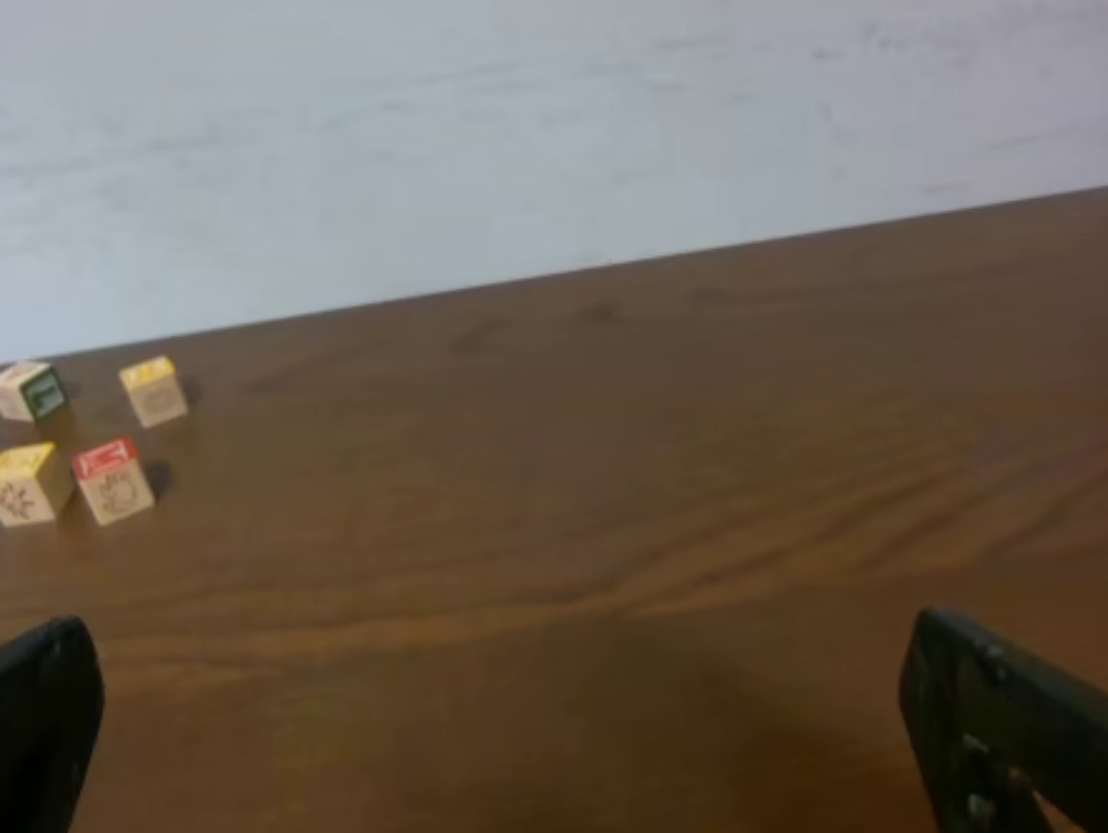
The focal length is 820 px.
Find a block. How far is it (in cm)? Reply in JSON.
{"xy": [116, 488], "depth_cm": 41.5}
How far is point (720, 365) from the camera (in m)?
0.467
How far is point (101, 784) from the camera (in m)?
0.283
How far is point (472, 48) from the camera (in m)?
0.530
